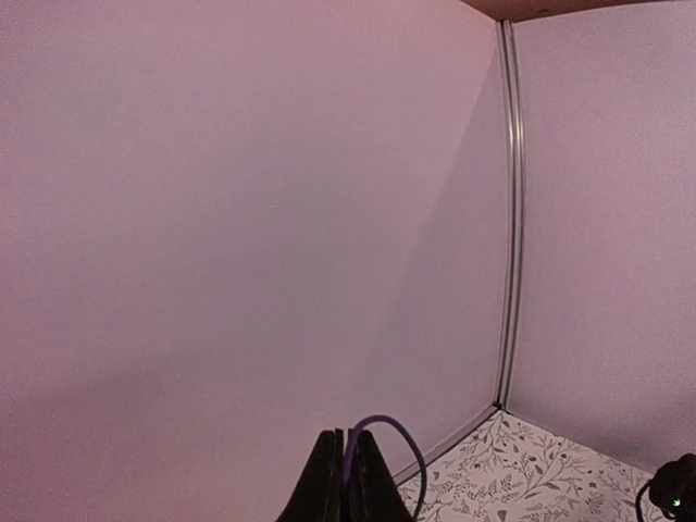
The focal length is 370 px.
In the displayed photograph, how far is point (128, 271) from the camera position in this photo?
351 mm

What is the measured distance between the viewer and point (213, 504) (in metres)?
0.441

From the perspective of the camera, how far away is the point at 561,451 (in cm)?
64.4

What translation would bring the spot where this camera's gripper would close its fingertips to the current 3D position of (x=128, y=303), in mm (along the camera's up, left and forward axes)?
(0, 235, 261)

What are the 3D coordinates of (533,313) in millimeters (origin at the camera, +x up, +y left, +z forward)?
(-135, -442, 787)

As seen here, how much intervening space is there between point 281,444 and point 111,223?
38.5 cm

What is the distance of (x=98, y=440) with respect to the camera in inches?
13.38

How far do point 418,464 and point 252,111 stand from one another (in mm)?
721

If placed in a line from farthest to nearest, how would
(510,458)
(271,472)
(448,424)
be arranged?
(448,424) → (510,458) → (271,472)

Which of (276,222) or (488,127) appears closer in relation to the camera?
(276,222)

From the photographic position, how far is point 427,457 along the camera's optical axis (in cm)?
71.0

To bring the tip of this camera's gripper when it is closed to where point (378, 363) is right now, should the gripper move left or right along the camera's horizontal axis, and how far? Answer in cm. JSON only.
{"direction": "right", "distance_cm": 5.6}

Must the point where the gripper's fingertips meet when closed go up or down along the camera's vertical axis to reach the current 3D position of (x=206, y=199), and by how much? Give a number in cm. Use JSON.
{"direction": "up", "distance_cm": 11.5}

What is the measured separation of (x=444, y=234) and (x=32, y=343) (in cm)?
63.2

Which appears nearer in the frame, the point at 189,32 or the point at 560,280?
the point at 189,32

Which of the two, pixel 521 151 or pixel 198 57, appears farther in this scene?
pixel 521 151

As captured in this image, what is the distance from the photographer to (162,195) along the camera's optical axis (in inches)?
14.27

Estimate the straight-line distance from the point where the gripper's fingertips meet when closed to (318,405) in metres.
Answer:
0.471

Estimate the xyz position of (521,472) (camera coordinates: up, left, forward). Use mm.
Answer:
(-445, -364, 615)

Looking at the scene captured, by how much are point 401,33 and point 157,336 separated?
1.843ft

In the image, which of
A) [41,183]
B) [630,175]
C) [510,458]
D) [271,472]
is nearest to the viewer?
[41,183]

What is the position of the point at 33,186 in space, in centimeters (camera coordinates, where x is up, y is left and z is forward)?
(6.9, 31.1, 27.6)

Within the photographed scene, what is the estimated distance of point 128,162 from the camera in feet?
1.097

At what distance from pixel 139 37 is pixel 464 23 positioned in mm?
591

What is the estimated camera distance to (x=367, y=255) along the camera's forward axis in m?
0.543

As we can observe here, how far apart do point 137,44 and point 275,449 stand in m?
0.561

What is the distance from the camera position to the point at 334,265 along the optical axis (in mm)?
510
